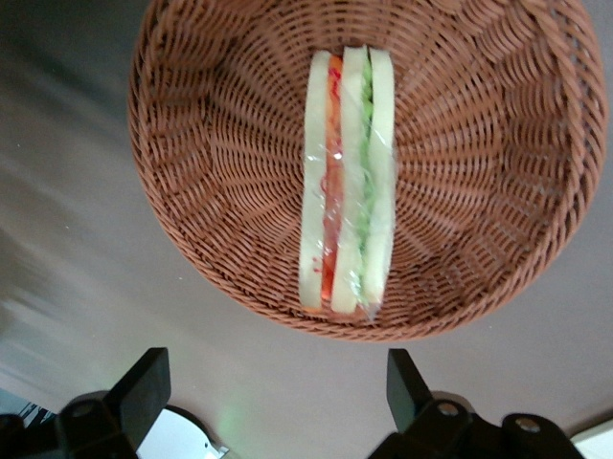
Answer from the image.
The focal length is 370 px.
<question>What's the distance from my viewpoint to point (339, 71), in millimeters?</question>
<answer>About 217 millimeters.</answer>
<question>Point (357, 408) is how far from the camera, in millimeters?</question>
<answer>About 468 millimeters.</answer>
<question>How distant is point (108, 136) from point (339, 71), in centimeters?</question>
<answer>About 22.2 centimeters.</answer>
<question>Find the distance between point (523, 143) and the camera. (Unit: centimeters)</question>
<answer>About 22.9 centimeters.</answer>
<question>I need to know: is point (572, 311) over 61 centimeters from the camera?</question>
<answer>No.</answer>
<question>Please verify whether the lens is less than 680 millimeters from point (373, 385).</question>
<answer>Yes.</answer>
